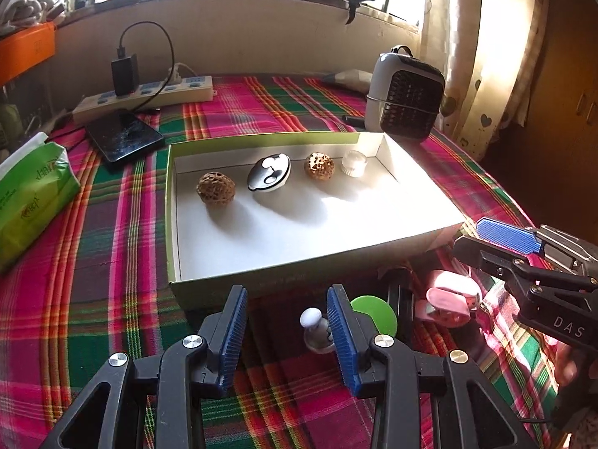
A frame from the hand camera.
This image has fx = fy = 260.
Q: Which of the small white bottle at pixel (315,329) or the brown wrinkled walnut would a wiper moving upward from the image's bottom border reach sooner?
A: the small white bottle
Q: Of the brown wrinkled walnut or the small white bottle at pixel (315,329), which one would someone be wrong to call the one on the left in this photo?
A: the small white bottle
